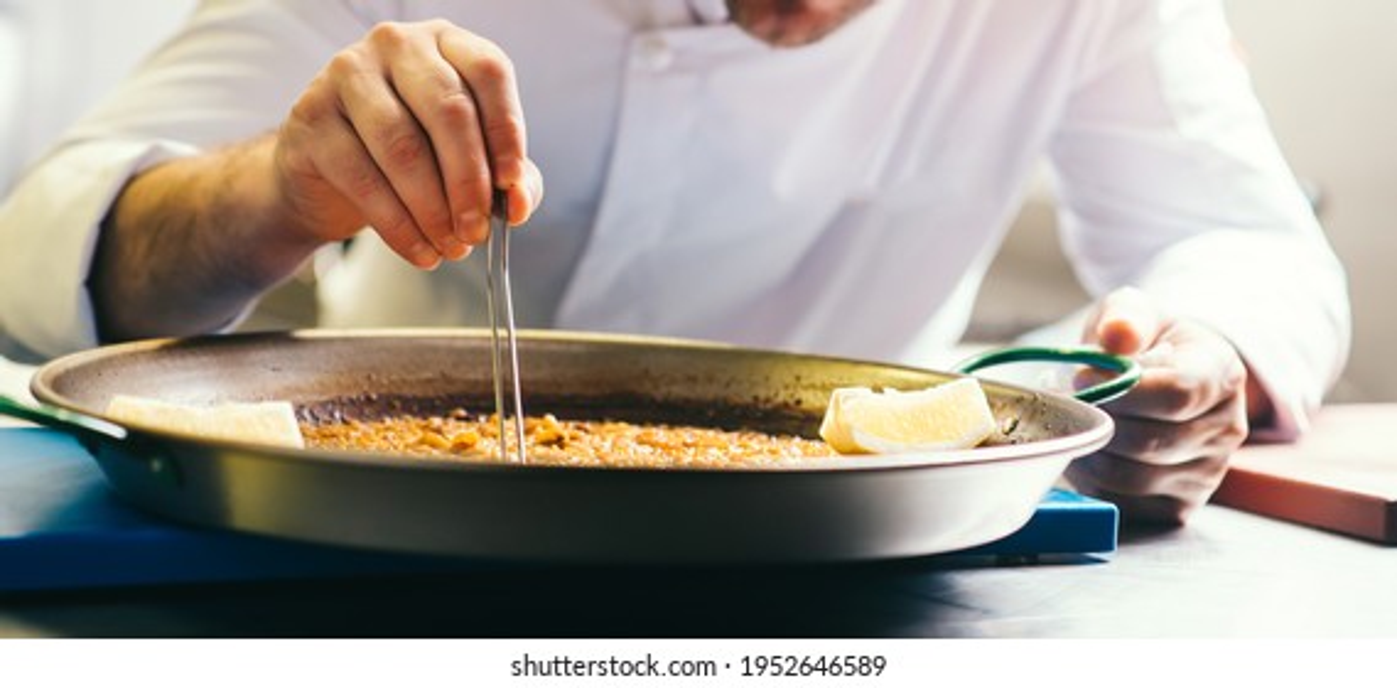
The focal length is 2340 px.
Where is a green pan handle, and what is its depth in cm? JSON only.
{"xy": [1064, 357], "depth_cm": 104.1}
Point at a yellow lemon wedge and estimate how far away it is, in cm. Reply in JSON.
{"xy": [214, 418], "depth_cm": 88.3}
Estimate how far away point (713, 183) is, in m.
1.433
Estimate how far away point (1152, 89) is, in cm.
153.6
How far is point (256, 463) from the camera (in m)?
0.772
